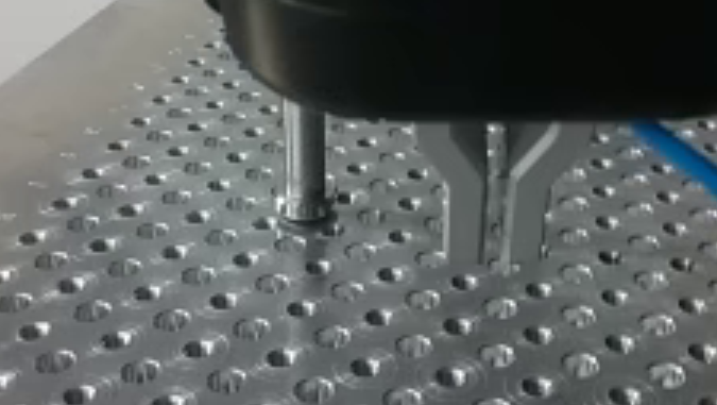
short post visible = Y.
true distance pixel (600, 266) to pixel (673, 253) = 24 mm.
